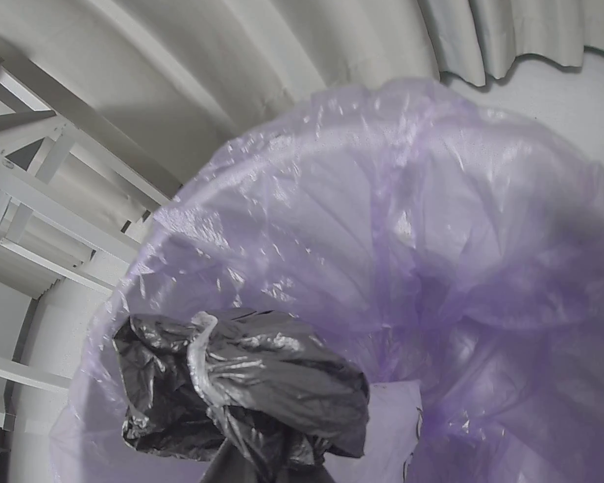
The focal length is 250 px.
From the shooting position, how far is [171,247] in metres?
0.128

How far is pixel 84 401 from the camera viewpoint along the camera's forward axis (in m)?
0.087

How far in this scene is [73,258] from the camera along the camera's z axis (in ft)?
3.531

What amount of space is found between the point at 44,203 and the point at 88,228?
5.8cm

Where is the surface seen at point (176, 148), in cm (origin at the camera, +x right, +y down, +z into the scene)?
(-30.7, -24.6, 58.6)

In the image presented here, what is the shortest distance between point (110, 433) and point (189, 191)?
5.58 inches

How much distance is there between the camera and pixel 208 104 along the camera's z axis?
0.507 meters

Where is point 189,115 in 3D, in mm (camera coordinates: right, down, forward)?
(-266, -324, 571)

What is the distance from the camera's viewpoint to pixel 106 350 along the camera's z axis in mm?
106

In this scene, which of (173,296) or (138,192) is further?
(138,192)

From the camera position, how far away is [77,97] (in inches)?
15.61

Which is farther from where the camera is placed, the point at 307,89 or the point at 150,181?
the point at 150,181

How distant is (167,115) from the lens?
0.539 meters

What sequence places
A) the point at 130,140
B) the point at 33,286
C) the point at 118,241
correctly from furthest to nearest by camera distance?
1. the point at 33,286
2. the point at 130,140
3. the point at 118,241

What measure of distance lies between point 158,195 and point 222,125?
0.239 metres

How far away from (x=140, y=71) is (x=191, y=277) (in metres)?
0.597

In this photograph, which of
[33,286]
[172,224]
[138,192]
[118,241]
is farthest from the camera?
[33,286]

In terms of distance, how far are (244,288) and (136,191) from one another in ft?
2.129

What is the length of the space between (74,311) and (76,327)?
146 mm

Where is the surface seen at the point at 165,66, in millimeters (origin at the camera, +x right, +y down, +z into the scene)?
(-281, -404, 466)

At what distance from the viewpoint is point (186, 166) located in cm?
62.6

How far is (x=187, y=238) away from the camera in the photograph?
0.127m

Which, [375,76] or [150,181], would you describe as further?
[150,181]
